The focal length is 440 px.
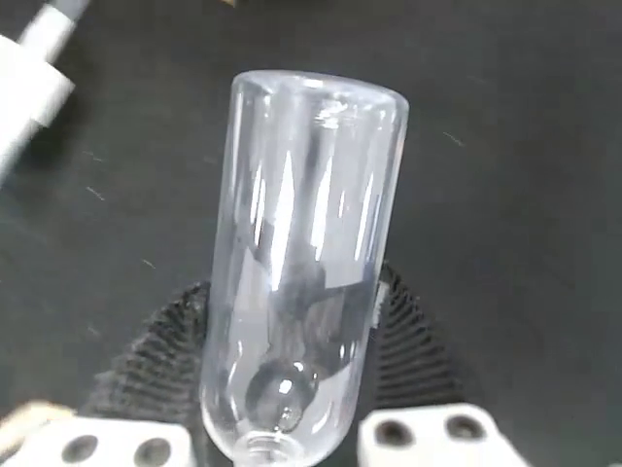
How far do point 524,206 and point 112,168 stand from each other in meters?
0.18

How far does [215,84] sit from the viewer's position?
0.17 metres

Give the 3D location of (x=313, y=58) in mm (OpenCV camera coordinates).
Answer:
(3, -67, 173)

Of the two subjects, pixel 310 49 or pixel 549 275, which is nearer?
pixel 310 49

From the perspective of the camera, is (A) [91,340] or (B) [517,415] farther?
(B) [517,415]

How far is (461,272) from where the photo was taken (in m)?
0.20

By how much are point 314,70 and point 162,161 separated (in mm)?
69

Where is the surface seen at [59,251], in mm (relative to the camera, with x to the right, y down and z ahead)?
(-94, 8, 170)

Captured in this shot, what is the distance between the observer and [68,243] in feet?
0.56

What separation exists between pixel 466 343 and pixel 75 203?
18.1 centimetres

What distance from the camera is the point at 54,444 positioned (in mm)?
74

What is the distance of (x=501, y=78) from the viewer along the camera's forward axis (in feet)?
0.61

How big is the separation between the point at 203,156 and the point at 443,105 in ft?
0.33

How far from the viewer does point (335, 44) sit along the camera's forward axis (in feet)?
0.57

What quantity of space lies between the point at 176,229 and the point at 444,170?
4.59 inches

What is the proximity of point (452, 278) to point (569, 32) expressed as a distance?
116mm

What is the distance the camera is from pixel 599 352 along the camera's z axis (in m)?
0.22

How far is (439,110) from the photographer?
0.19 metres

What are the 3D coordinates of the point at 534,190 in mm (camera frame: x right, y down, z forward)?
(104, -18, 200)

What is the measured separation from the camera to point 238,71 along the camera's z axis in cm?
16.9

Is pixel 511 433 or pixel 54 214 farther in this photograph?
pixel 511 433
